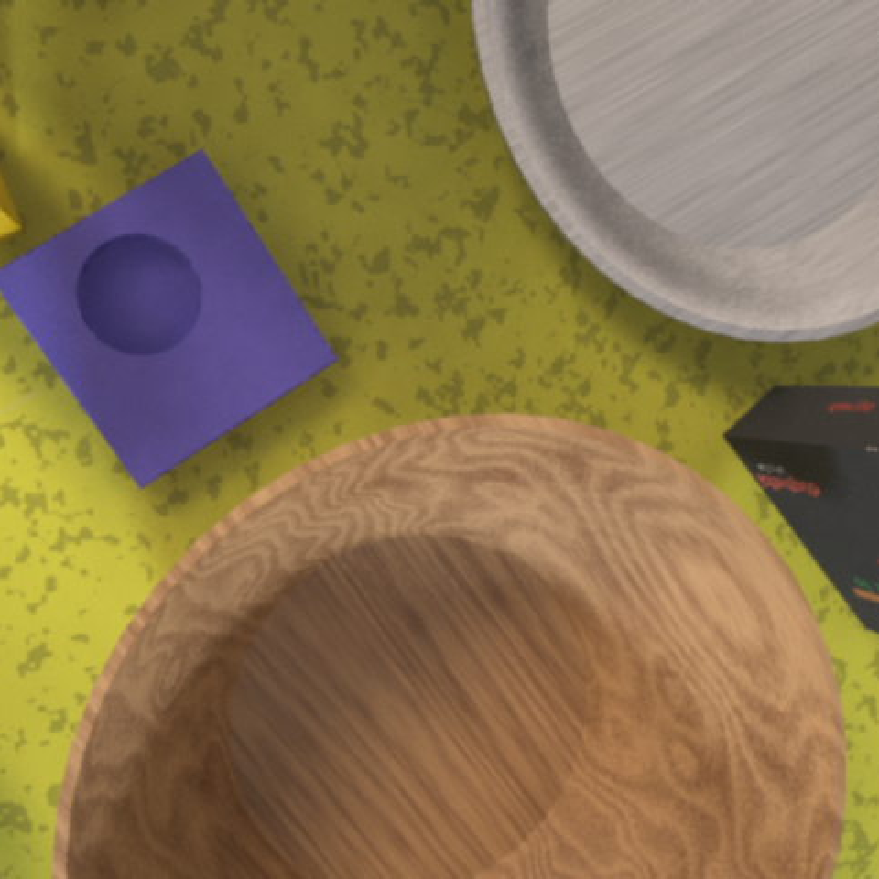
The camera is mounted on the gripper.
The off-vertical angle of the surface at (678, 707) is 30°.
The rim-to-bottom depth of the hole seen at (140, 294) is 9 millimetres.
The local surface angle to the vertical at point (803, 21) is 90°.
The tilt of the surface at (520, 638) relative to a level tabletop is 0°.
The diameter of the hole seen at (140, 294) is 29 millimetres.
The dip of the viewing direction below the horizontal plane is 74°.
